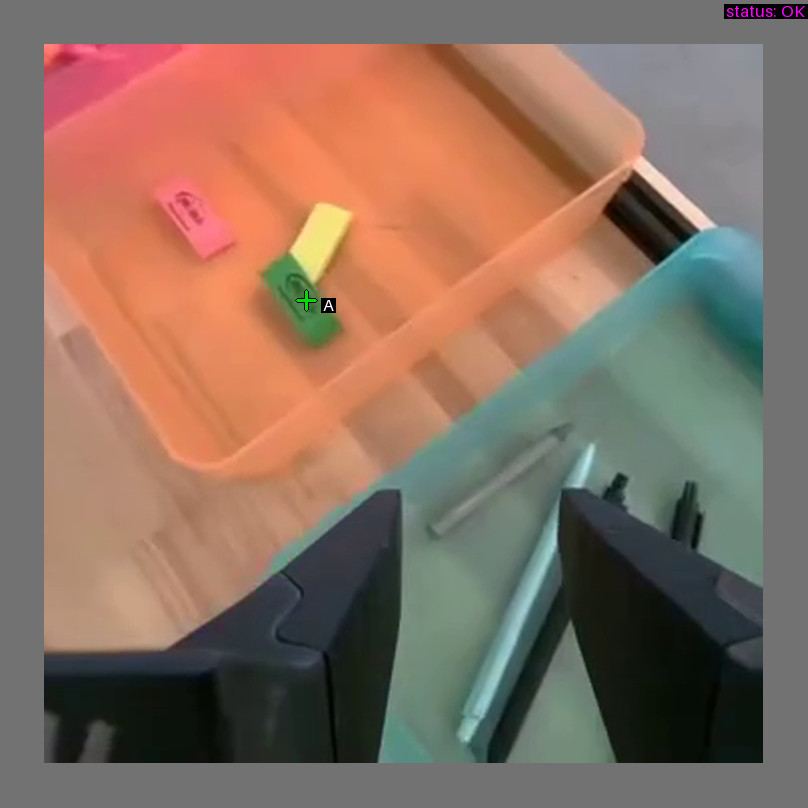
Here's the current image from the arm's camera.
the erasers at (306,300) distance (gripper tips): 246 mm.
